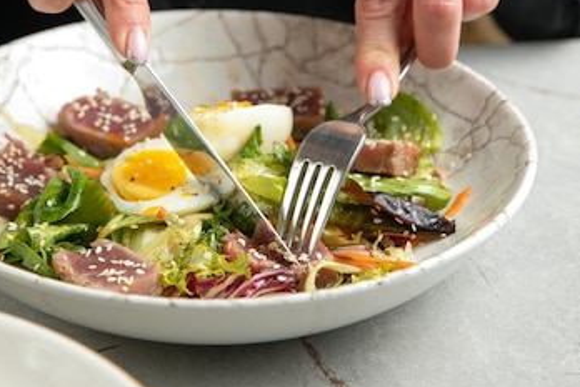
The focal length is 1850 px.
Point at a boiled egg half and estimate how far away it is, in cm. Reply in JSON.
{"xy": [154, 180], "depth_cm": 74.7}
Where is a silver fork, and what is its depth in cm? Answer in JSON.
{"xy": [324, 172], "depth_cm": 72.8}
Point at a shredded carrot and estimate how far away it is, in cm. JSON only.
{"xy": [369, 259], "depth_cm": 69.5}
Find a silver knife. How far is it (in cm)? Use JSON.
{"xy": [157, 82], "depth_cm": 73.4}
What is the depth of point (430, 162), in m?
0.788
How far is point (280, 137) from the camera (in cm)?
79.3
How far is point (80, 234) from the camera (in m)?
0.723
